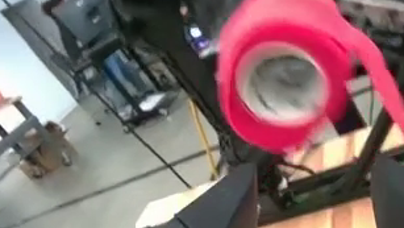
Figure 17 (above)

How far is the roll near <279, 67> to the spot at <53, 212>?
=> 452 centimeters
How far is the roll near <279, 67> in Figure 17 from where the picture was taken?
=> 14 centimeters
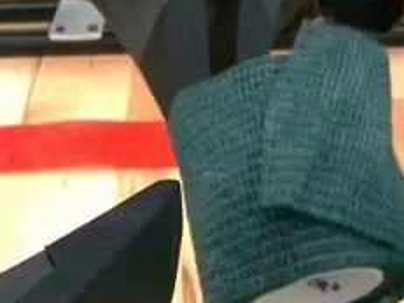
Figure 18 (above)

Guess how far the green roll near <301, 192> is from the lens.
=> 11 centimeters
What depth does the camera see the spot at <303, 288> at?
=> 12 centimeters
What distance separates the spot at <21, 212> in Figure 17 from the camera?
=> 485 centimeters
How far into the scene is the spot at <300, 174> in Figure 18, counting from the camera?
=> 11 centimeters
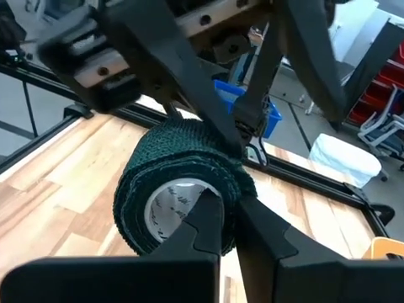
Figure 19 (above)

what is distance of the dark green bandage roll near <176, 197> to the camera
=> 10 centimeters
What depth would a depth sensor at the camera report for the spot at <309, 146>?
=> 327 centimeters
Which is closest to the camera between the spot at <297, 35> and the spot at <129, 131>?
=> The spot at <297, 35>
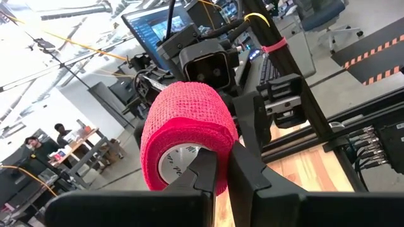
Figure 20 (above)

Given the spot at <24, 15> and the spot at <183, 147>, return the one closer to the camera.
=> The spot at <183, 147>
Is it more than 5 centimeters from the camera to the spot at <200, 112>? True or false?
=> True
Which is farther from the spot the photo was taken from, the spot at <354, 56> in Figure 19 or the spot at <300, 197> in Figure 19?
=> The spot at <354, 56> in Figure 19
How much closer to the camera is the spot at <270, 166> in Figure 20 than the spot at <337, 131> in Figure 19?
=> 334 centimeters
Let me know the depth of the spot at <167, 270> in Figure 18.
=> 10 centimeters
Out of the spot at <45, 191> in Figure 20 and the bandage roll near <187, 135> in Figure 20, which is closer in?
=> The bandage roll near <187, 135> in Figure 20
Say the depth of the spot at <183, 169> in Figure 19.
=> 10 centimeters
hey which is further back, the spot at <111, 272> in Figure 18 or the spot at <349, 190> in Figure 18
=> The spot at <349, 190> in Figure 18
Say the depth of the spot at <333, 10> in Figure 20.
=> 253 centimeters
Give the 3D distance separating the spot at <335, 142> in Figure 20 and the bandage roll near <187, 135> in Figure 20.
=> 57 centimeters
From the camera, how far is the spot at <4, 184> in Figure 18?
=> 47 centimeters
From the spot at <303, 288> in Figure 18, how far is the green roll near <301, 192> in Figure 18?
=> 2 centimeters
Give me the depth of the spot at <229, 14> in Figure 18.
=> 16 centimeters
